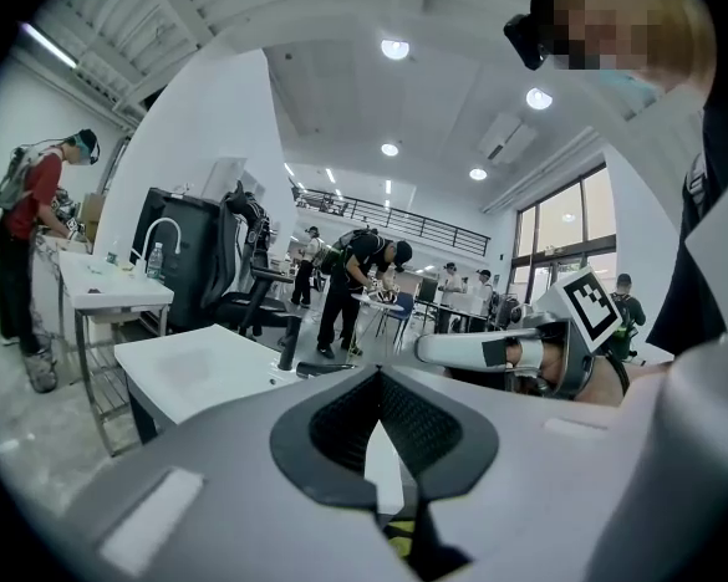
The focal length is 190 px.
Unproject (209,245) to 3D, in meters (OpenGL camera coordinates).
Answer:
(-1.038, 0.286, -1.049)

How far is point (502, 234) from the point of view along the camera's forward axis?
5.020 m

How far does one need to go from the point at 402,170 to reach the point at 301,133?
11.495ft

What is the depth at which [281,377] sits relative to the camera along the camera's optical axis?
52.1 centimetres

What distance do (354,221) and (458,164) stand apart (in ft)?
12.162

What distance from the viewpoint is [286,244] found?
4.416m

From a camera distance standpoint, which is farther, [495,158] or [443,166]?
[443,166]

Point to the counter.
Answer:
[205,368]

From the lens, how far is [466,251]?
5.493 meters

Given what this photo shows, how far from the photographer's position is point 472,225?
5.416 m

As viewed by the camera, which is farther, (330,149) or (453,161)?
(330,149)

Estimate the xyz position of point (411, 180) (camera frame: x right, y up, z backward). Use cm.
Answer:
(152.5, 360.6, -543.5)

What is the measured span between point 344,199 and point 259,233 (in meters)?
4.749

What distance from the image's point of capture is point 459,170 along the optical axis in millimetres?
4413

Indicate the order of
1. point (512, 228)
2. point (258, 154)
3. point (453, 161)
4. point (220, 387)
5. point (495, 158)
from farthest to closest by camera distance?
1. point (512, 228)
2. point (453, 161)
3. point (495, 158)
4. point (258, 154)
5. point (220, 387)

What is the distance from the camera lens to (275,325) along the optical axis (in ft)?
3.644

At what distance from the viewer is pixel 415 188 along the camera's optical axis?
5573 mm

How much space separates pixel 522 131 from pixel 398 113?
287.8cm
